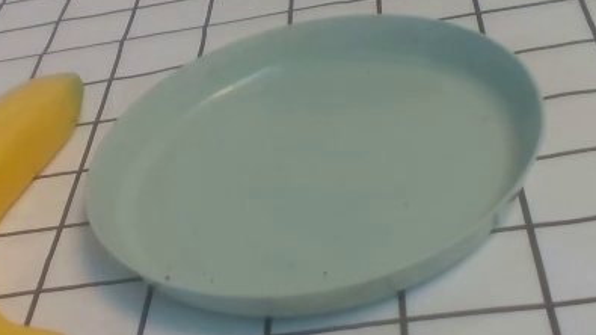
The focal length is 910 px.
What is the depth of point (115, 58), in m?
0.53
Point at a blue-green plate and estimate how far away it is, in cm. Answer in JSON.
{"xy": [319, 163], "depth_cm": 40.7}
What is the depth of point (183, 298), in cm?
35.1
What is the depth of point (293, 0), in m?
0.54
